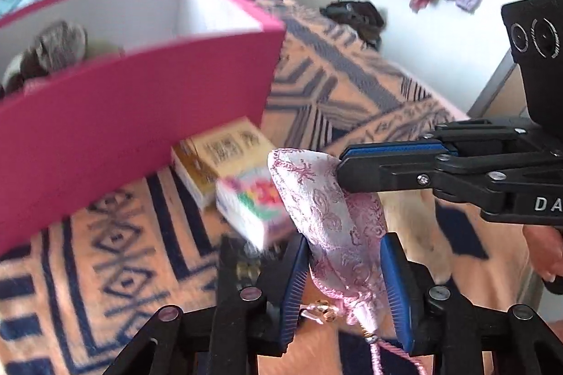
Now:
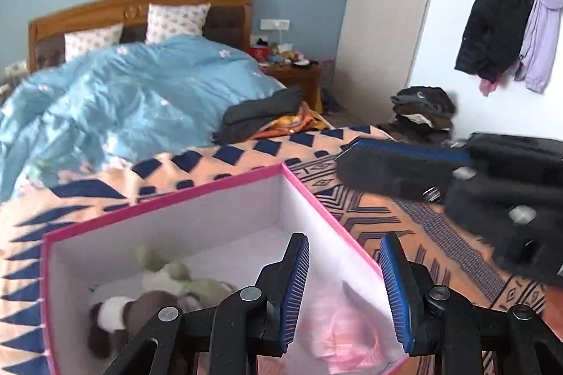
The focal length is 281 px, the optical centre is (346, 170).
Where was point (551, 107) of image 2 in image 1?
[481, 26]
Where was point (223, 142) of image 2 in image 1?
hidden
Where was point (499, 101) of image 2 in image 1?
[429, 18]
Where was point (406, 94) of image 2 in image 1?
[335, 6]
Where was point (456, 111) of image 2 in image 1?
[384, 25]
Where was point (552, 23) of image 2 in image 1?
out of view
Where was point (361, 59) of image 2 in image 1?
out of view
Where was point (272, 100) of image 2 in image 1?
out of view
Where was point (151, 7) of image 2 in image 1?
out of view
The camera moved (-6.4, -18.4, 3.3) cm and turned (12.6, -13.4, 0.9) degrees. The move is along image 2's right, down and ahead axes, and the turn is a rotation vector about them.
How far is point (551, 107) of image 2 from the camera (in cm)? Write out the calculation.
Same point in image 1: (481, 26)
Lens distortion: too large to triangulate
Estimated depth ≈ 108.2 cm
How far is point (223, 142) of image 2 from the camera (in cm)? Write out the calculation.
Same point in image 1: hidden, so can't triangulate
Estimated depth ≈ 73.1 cm
